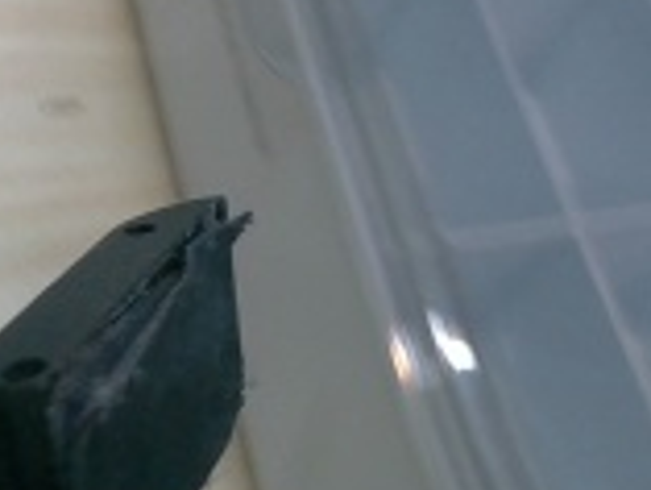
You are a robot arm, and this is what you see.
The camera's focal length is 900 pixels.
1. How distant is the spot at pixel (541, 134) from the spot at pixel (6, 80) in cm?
11.8
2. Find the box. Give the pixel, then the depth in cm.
(619, 18), 21.4 cm
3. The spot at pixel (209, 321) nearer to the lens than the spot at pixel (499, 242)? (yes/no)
Yes.
